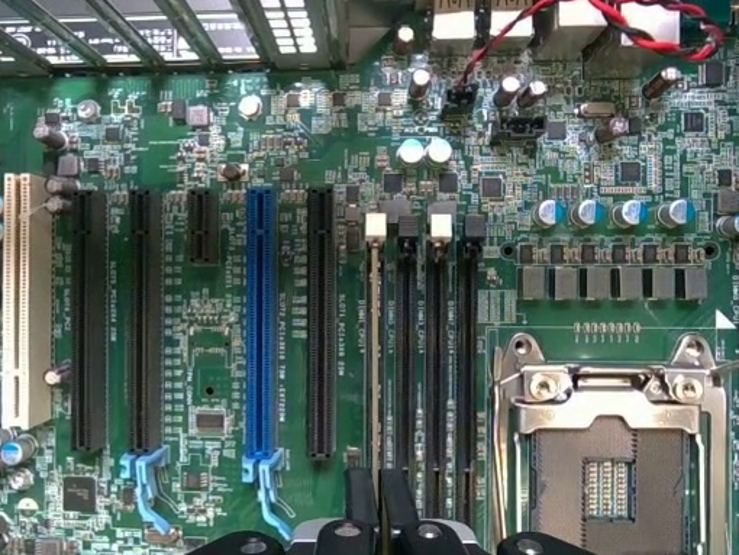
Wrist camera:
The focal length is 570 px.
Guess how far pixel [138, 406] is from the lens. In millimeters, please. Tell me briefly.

I'd estimate 195 mm.

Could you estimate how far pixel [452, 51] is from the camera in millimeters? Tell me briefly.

I'd say 195 mm.

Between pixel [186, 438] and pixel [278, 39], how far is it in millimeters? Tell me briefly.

roughly 138 mm

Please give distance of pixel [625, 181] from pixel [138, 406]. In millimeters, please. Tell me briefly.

About 185 mm apart.

